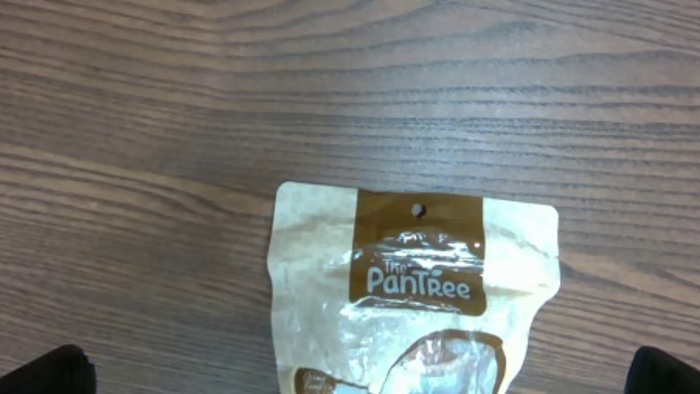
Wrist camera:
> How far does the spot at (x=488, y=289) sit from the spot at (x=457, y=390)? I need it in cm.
roughly 5.6 centimeters
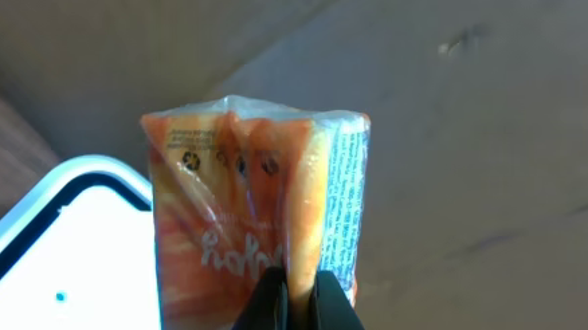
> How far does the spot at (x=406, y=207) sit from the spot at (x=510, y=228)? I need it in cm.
roughly 5.0 centimeters
